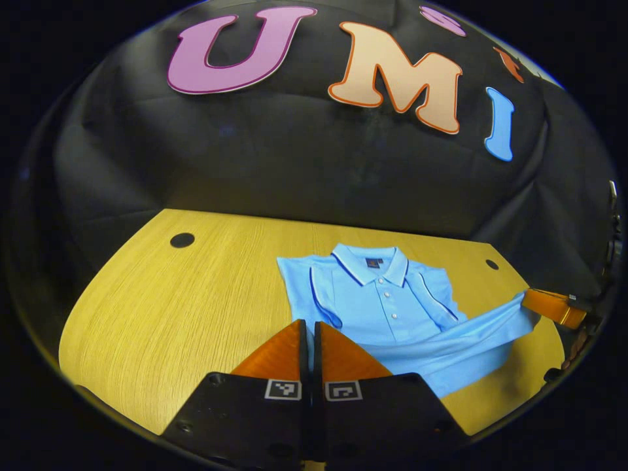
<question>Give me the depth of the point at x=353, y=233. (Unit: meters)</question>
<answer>0.490</answer>
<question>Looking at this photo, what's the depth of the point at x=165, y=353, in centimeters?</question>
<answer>16.1</answer>
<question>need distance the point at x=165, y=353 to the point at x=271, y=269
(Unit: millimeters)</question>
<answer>229</answer>
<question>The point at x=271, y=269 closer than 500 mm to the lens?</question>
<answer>Yep</answer>
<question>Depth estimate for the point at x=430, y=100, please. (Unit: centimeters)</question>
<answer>31.1</answer>
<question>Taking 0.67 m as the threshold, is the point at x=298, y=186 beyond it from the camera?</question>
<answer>Nope</answer>
